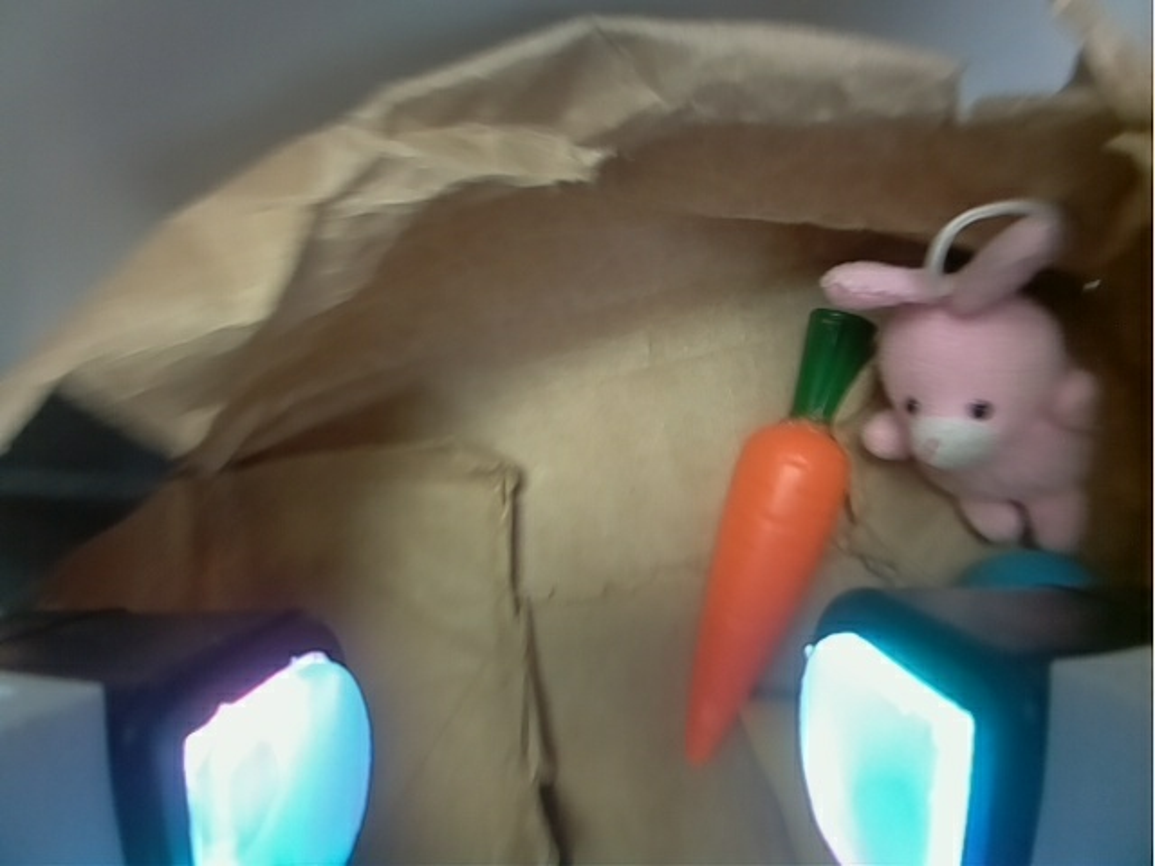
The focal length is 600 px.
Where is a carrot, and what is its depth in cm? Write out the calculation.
Position in the image: (771, 522)
Endpoints: (721, 520), (823, 554)
Apparent size = √((823 - 721)² + (554 - 520)²) = 108 px
Actual size ≈ 2.8 cm
Distance from the camera = focal length × actual size / apparent size = 600 × 2.8 / 108 = 15.6 cm
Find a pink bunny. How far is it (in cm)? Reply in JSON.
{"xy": [973, 405], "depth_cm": 12.1}
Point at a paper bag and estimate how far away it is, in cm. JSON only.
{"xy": [471, 305], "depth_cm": 16.0}
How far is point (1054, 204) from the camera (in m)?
0.092
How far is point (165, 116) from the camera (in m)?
0.204
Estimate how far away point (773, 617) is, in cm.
15.5
